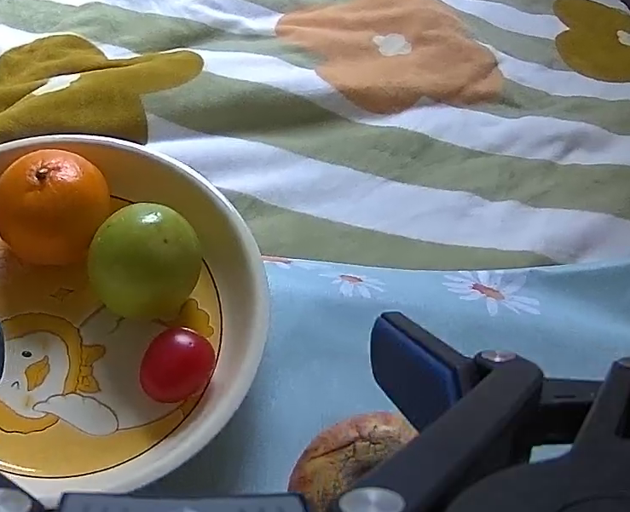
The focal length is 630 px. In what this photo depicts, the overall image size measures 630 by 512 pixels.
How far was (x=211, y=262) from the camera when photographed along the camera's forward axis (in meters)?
0.317

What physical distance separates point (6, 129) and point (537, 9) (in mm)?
780

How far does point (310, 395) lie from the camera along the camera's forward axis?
0.993 ft

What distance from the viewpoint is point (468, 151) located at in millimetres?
679

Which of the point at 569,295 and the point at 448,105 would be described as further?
the point at 448,105

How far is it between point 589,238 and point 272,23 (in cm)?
46.4

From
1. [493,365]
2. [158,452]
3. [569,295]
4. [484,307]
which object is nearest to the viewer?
[493,365]

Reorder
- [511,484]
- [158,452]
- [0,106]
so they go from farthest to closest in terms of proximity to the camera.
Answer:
[0,106]
[158,452]
[511,484]

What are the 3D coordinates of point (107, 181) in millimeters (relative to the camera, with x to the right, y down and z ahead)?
(-111, -40, 328)

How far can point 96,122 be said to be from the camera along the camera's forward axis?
60.0cm

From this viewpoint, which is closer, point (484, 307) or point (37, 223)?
point (37, 223)

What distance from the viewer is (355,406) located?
30.3 centimetres

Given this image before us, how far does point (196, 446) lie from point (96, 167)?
166mm

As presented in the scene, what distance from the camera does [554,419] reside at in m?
0.096

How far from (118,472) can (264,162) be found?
427mm

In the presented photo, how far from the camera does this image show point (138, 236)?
10.62 inches

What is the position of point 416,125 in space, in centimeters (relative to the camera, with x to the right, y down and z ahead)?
(11.5, -14.0, 68.8)

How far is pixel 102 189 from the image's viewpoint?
29.5cm

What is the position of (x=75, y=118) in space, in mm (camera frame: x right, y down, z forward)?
(-239, -137, 596)

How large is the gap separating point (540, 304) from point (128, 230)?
0.241 meters

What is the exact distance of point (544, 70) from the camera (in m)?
0.794

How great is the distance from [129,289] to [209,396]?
0.060 m
